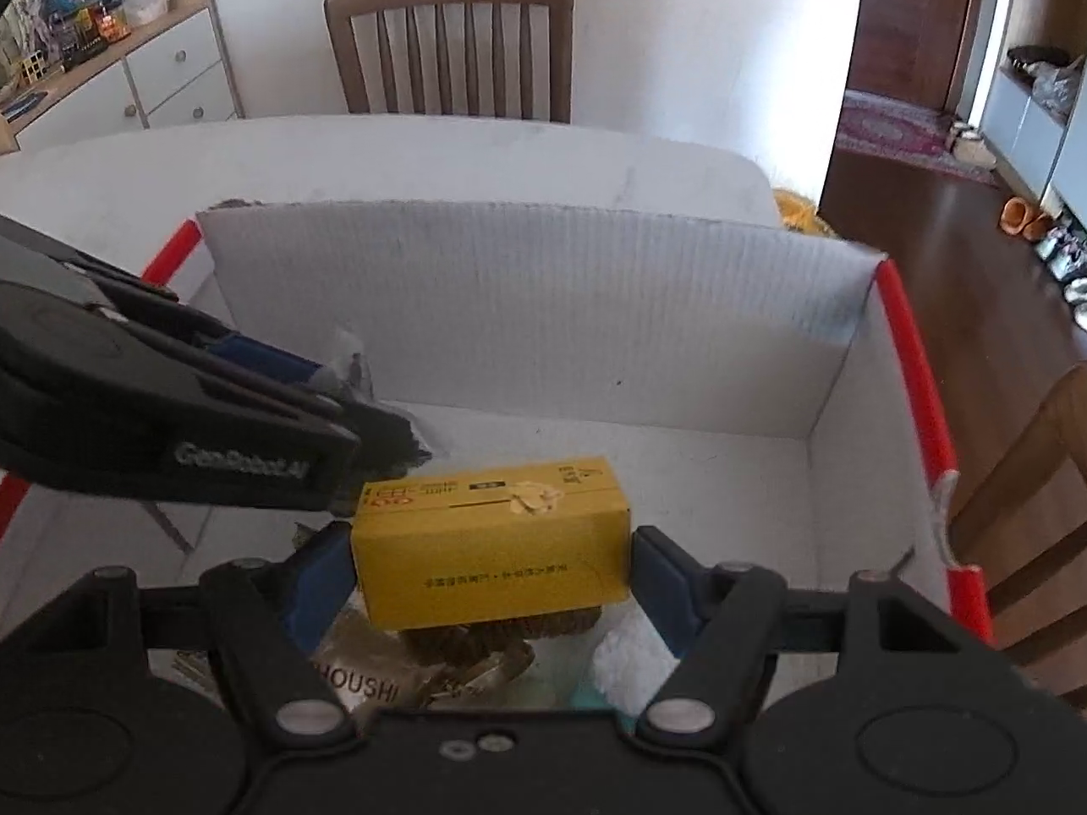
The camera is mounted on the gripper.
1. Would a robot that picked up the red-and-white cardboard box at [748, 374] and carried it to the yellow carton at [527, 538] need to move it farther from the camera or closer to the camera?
closer
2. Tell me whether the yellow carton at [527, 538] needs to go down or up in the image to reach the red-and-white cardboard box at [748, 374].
up
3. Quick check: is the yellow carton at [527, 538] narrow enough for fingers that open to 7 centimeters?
yes
